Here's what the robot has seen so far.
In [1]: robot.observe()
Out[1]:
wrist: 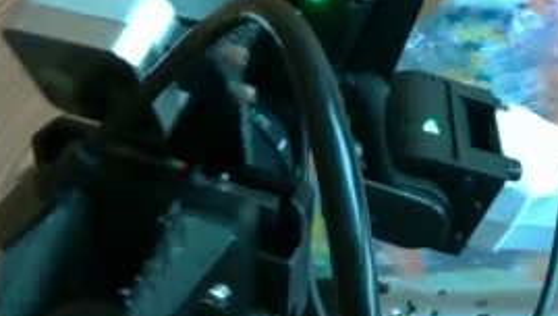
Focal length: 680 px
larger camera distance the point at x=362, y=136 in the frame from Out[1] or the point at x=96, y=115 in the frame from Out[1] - the point at x=362, y=136 in the frame from Out[1]
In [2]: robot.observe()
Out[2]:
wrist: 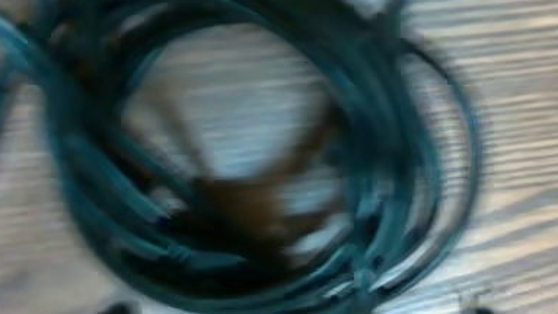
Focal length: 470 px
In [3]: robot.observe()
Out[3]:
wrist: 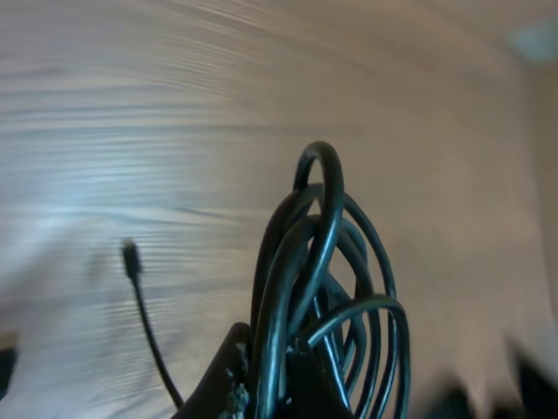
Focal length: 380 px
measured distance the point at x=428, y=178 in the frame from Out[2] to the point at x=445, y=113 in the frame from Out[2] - 2 centimeters
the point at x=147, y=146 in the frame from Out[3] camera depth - 35 centimeters
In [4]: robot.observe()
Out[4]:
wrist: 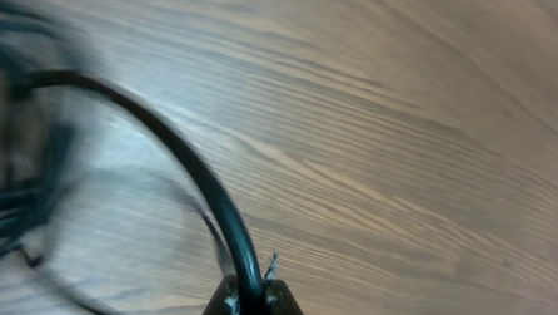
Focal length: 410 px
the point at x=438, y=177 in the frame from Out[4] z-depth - 55 centimeters
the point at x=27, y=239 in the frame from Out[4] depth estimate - 31 centimeters
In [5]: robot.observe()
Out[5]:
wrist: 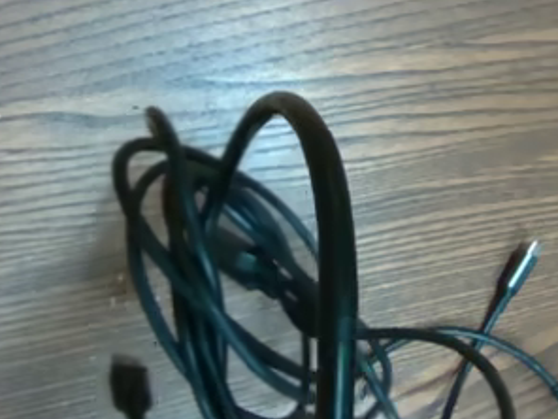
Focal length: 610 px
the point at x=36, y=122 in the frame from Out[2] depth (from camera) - 14 centimeters
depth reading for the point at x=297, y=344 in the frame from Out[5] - 30 centimeters
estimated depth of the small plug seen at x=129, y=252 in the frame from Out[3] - 33 centimeters
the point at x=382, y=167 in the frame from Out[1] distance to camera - 28 centimeters
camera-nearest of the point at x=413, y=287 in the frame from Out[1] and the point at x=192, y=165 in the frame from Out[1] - the point at x=192, y=165 in the frame from Out[1]
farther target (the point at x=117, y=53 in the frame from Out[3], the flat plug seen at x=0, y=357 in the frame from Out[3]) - the point at x=117, y=53 in the frame from Out[3]
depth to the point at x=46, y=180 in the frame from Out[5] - 28 centimeters
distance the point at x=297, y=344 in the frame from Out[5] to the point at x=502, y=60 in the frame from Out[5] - 18 centimeters
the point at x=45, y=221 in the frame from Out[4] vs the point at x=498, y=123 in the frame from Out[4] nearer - the point at x=45, y=221 in the frame from Out[4]
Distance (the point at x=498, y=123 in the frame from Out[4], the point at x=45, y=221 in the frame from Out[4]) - 60 centimeters
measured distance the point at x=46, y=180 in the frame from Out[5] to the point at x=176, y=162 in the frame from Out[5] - 6 centimeters
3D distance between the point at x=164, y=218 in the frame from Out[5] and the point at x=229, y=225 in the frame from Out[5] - 3 centimeters
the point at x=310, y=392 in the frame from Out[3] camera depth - 6 centimeters
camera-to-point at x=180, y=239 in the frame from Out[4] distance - 37 centimeters
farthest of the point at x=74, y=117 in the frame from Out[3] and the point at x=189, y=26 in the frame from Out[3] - the point at x=189, y=26 in the frame from Out[3]
